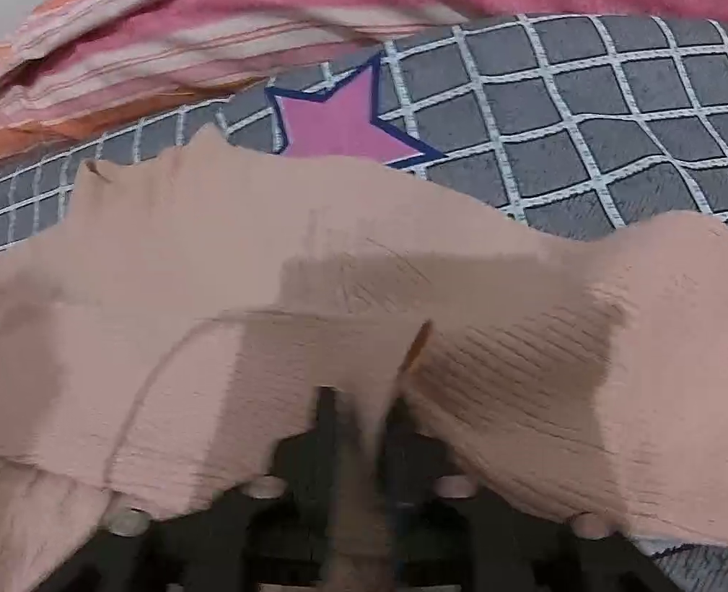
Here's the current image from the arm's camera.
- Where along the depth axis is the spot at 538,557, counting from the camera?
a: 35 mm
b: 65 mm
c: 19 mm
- b: 65 mm
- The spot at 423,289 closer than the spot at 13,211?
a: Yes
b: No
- a: Yes
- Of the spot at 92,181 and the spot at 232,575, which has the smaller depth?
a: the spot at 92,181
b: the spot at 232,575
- b: the spot at 232,575
